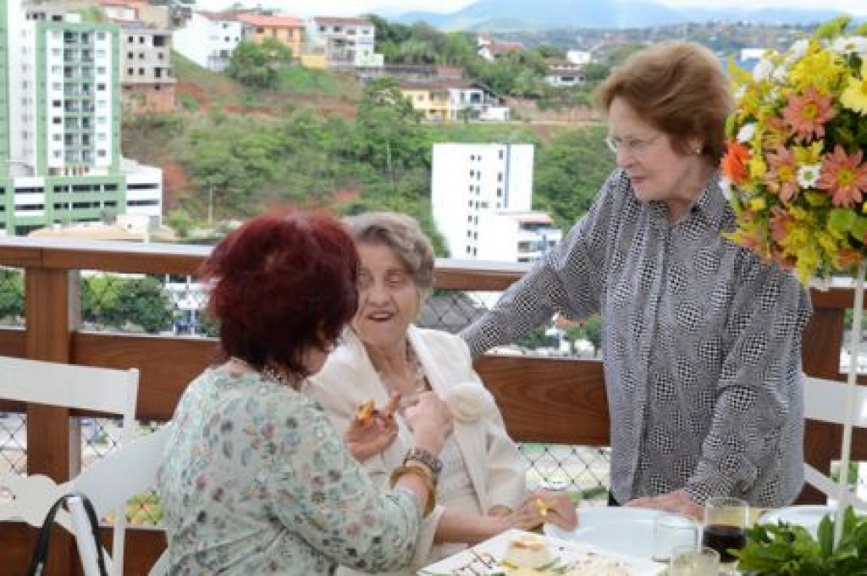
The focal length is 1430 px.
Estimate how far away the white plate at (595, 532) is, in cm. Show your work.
Opposite edges: (545, 525), (653, 546)
True span ~ 17.3 cm
Span in the image = sqrt((653 - 545)**2 + (546 - 525)**2) = 110 px
Depth = focal length * true span / span in the image = 1430 * 17.3 / 110 = 224.9 cm
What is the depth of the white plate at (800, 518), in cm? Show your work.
Opposite edges: (760, 516), (831, 515)
True span ~ 11.5 cm
Span in the image = sqrt((831 - 760)**2 + (516 - 515)**2) = 71 px
Depth = focal length * true span / span in the image = 1430 * 11.5 / 71 = 231.6 cm
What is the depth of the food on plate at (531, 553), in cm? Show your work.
Opposite edges: (502, 557), (554, 557)
True span ~ 7.5 cm
Span in the image = 554 - 502 = 52 px
Depth = focal length * true span / span in the image = 1430 * 7.5 / 52 = 206.2 cm
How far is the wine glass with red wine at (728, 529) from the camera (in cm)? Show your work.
Opposite edges: (725, 497), (725, 562)
True span ~ 9.4 cm
Span in the image = 562 - 497 = 65 px
Depth = focal length * true span / span in the image = 1430 * 9.4 / 65 = 206.8 cm
